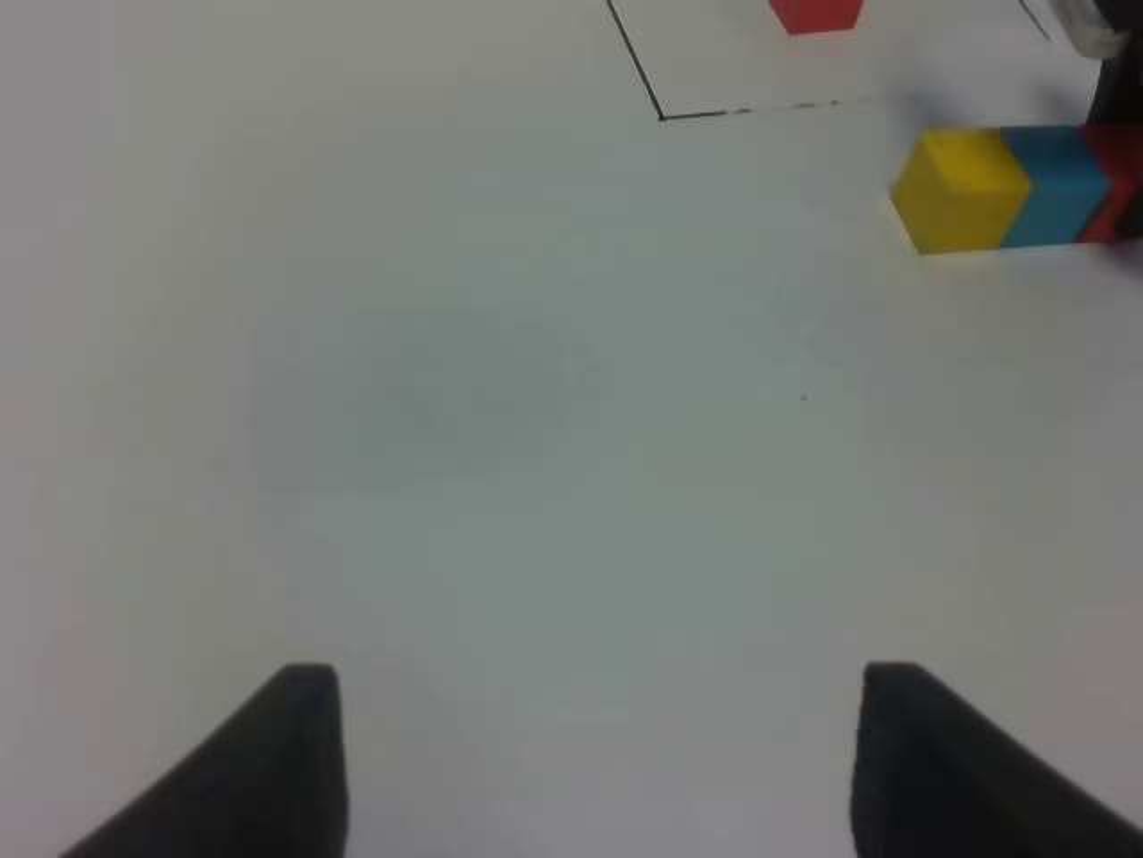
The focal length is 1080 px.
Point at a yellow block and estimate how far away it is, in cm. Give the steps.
Position in the image: (961, 192)
Endpoints: (893, 194), (1030, 188)
Apparent size = sqrt((1030 - 893)**2 + (194 - 188)**2) = 137 px
Actual size ~ 5.9 cm
Distance from the camera = focal length * actual size / apparent size = 1080 * 5.9 / 137 = 46.5 cm
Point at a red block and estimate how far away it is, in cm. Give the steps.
Position in the image: (1117, 143)
Endpoints: (1110, 240), (1112, 126)
Apparent size = sqrt((1112 - 1110)**2 + (240 - 126)**2) = 114 px
Actual size ~ 5.0 cm
Distance from the camera = focal length * actual size / apparent size = 1080 * 5.0 / 114 = 47.4 cm
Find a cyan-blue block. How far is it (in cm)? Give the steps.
Position in the image: (1068, 183)
Endpoints: (1055, 127), (1055, 243)
Apparent size = 243 - 127 = 116 px
Actual size ~ 5.1 cm
Distance from the camera = focal length * actual size / apparent size = 1080 * 5.1 / 116 = 47.5 cm
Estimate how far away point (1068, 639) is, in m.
0.38
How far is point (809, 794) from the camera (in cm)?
34.3
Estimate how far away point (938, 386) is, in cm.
44.2
